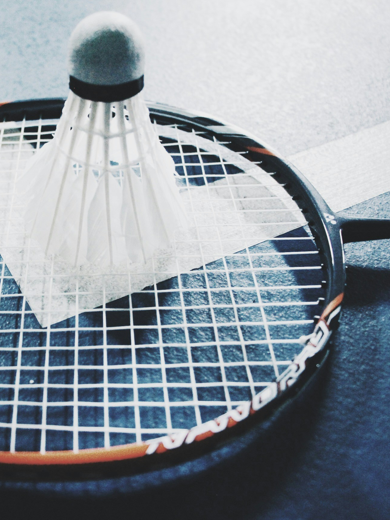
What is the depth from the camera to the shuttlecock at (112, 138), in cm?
47.3
